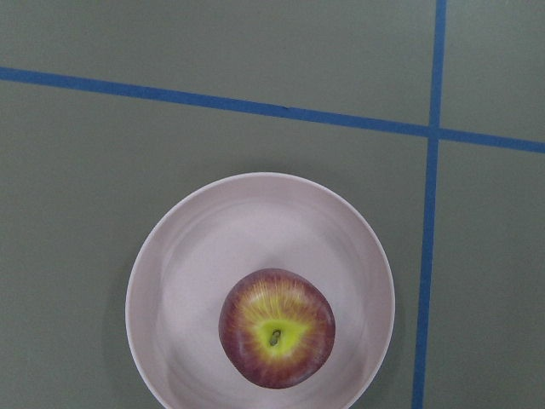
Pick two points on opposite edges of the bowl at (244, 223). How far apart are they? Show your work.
Physical size ≈ 19.9 cm
Edges: (128, 290), (393, 290)
Size in the image = 393 - 128 = 265 px
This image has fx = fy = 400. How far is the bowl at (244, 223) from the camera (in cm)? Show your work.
Distance = focal length × physical size / size in the image = 400 × 19.9 / 265 = 30.0 cm
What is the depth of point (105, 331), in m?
0.302
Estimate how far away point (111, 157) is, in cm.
31.0
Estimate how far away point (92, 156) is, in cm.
30.8
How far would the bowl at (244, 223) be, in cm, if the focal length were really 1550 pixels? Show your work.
Distance = focal length × physical size / size in the image = 1550 × 19.9 / 265 = 116.4 cm
